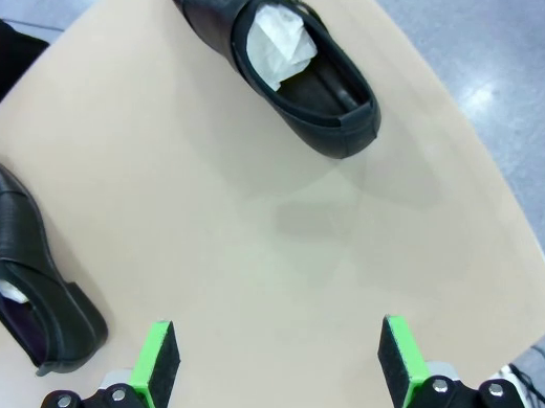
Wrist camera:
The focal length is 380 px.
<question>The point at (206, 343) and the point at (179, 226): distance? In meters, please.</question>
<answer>0.123</answer>
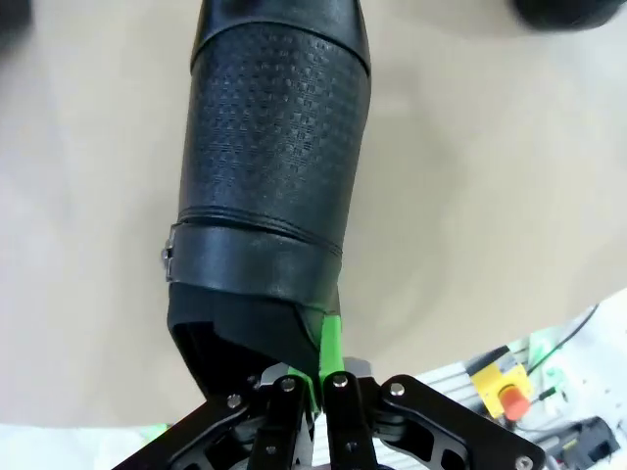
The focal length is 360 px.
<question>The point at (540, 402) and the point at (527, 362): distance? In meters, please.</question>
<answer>0.125</answer>
